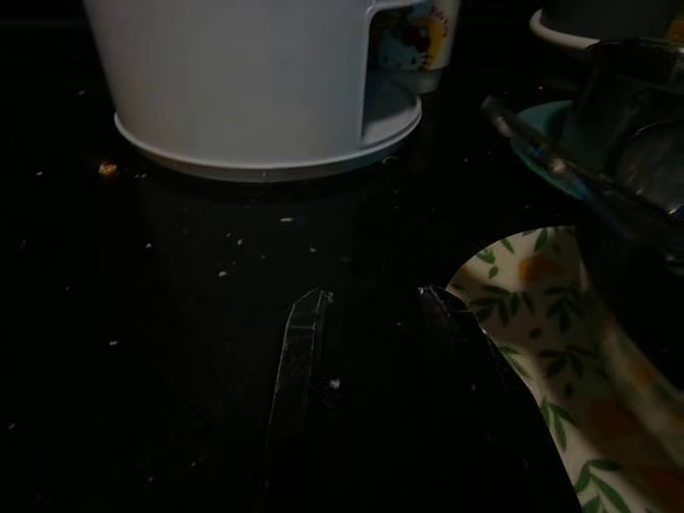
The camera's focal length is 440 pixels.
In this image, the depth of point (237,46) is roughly 22.2 cm.
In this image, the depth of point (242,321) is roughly 17.7 cm.
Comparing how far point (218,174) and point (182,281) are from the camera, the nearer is point (182,281).
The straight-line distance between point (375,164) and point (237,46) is 11.6 cm.
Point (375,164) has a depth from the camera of 29.7 cm.
